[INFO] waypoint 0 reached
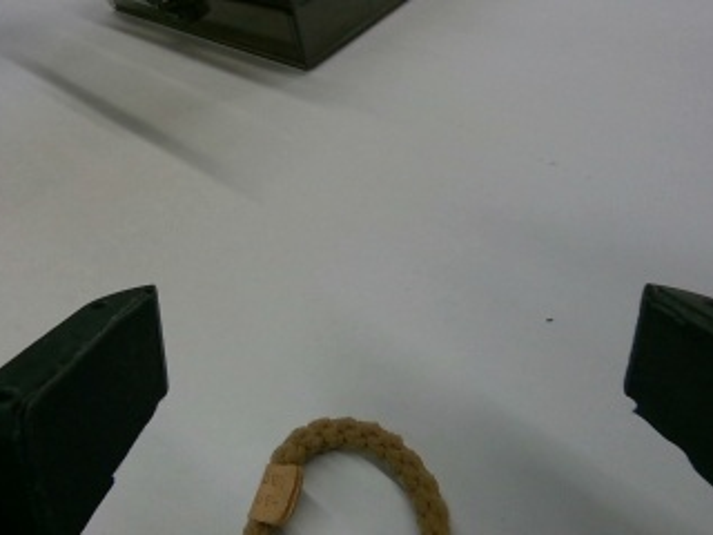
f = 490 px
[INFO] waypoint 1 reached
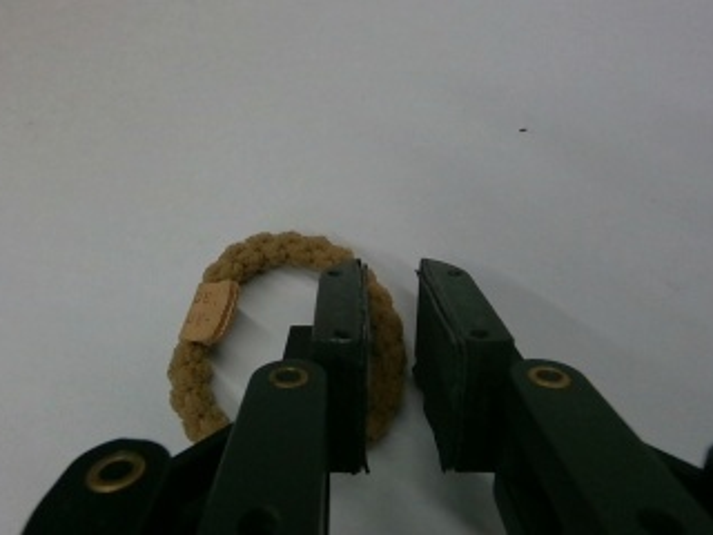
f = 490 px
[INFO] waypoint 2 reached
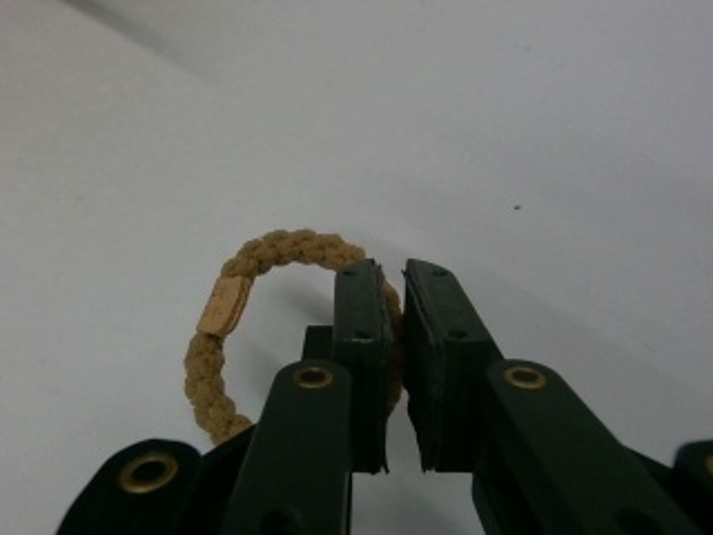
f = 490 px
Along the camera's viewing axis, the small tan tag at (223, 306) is 4.0 inches out.
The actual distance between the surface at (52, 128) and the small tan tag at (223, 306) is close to 5.8 inches.
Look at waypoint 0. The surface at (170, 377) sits 6.5 inches from the camera.
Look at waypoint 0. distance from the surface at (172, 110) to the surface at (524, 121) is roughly 7.6 inches
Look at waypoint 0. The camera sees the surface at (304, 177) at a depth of 8.7 inches.
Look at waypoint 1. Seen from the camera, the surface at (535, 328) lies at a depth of 4.5 inches.
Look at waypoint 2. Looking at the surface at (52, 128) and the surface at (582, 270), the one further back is the surface at (52, 128).
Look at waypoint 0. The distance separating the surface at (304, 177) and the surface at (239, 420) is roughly 4.5 inches.
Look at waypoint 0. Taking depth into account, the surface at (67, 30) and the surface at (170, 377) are 14.3 inches apart.
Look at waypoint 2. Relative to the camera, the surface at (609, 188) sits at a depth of 6.3 inches.
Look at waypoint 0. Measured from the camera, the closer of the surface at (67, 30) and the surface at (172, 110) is the surface at (172, 110).
